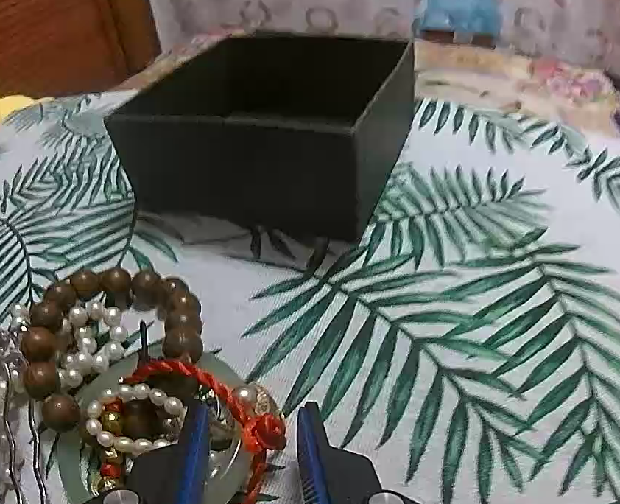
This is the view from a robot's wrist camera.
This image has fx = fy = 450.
At what distance from the camera does pixel column 202, row 297 appear? Tell me briefly.
Answer:
Pixel column 202, row 297 sits about 186 mm away.
Find the depth of pixel column 481, row 51. Tell me briefly.
Answer:
It's roughly 1216 mm from the lens.
Seen from the camera, which is farther off, pixel column 114, row 240 or pixel column 21, row 499? Tell me briefly.
Answer:
Pixel column 114, row 240 is farther.
